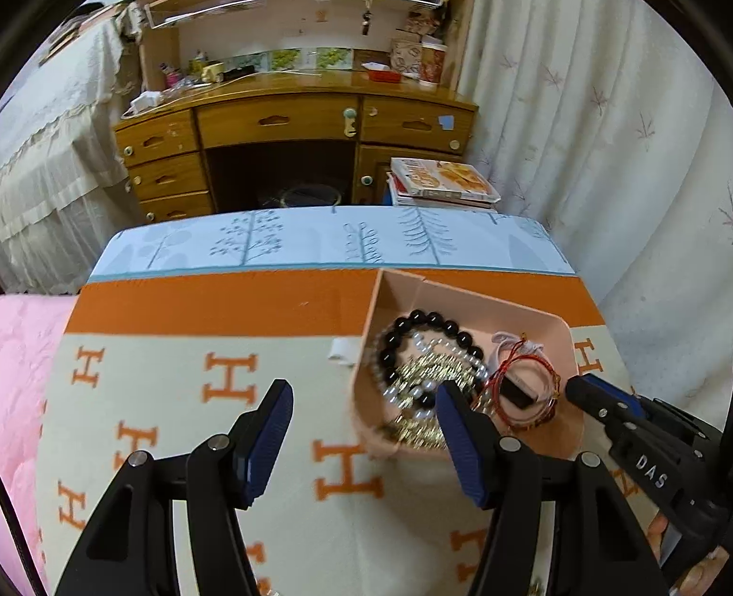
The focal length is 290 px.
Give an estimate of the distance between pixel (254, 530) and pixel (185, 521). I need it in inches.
2.1 in
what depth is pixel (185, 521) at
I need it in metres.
0.129 m
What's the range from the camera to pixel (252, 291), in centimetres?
26.2 cm
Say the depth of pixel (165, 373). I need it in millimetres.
199 mm
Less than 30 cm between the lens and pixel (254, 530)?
Yes
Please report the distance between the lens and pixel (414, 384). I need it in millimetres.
195 mm
